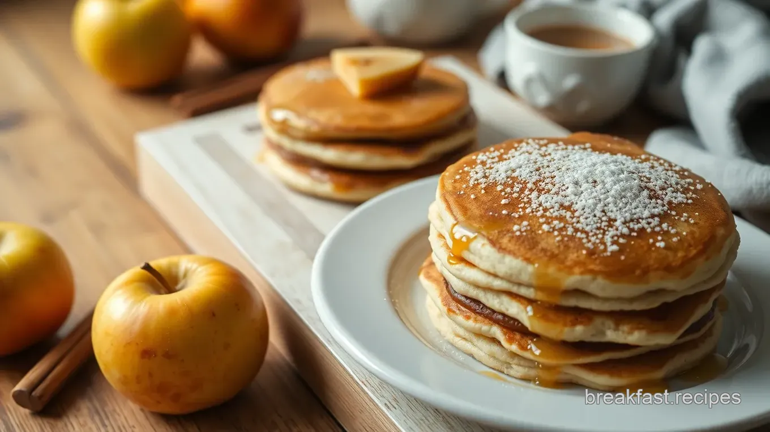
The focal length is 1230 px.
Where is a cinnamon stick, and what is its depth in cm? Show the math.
Location: (239, 85)
Edge pixels: (177, 109), (367, 39)
Apparent size = sqrt((367 - 177)^2 + (109 - 39)^2) = 202 px
Real size: about 12.5 cm
Distance = focal length * real size / apparent size = 1230 * 12.5 / 202 = 76.1 cm
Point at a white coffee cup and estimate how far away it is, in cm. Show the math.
Location: (577, 68)
Edge pixels: (506, 62), (646, 64)
Apparent size = sqrt((646 - 506)^2 + (64 - 62)^2) = 140 px
Real size: about 7.9 cm
Distance = focal length * real size / apparent size = 1230 * 7.9 / 140 = 69.4 cm
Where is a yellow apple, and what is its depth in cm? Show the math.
Location: (180, 334)
Edge pixels: (94, 342), (266, 325)
Apparent size = sqrt((266 - 94)^2 + (342 - 325)^2) = 173 px
Real size: about 7.1 cm
Distance = focal length * real size / apparent size = 1230 * 7.1 / 173 = 50.5 cm
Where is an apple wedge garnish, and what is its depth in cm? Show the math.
Location: (376, 68)
Edge pixels: (334, 70), (422, 63)
Apparent size = sqrt((422 - 334)^2 + (70 - 63)^2) = 88 px
Real size: about 4.7 cm
Distance = focal length * real size / apparent size = 1230 * 4.7 / 88 = 65.7 cm
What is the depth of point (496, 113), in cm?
71.2
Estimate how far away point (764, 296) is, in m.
0.53
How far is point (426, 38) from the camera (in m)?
0.83
